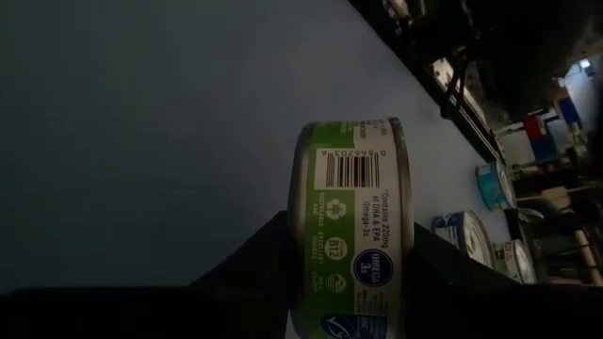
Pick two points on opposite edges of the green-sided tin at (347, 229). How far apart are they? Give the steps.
Actual size ≈ 3.3 cm
Opposite edges: (292, 231), (412, 227)
Apparent size = sqrt((412 - 292)^2 + (231 - 227)^2) = 120 px
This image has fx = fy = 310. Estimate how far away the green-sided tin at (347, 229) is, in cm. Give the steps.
Depth = focal length * actual size / apparent size = 310 * 3.3 / 120 = 8.5 cm
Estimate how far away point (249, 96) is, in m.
0.183
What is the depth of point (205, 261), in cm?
13.5
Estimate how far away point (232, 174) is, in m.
0.159
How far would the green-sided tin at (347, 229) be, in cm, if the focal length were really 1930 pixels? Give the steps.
Depth = focal length * actual size / apparent size = 1930 * 3.3 / 120 = 53.1 cm
